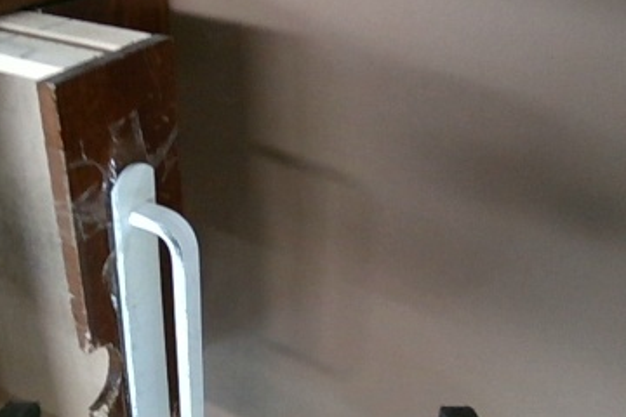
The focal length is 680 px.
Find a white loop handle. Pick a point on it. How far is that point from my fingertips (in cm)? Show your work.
Where the fingertips would meet: at (233, 382), depth ~ 16.3 cm
White loop handle: at (157, 339), depth ~ 36.2 cm
Forward = object depth - fingertip depth = 36.2 - 16.3 = 19.9 cm
Right of the fingertips ~ -5.6 cm
Down from the fingertips ~ 4.1 cm
Total distance = sqrt(forward**2 + right**2 + down**2) = sqrt(19.9**2 + (-5.6)**2 + 4.1**2) = 21.1 cm
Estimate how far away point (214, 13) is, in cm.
44.9
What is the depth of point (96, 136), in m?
0.30
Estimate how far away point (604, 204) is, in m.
0.37
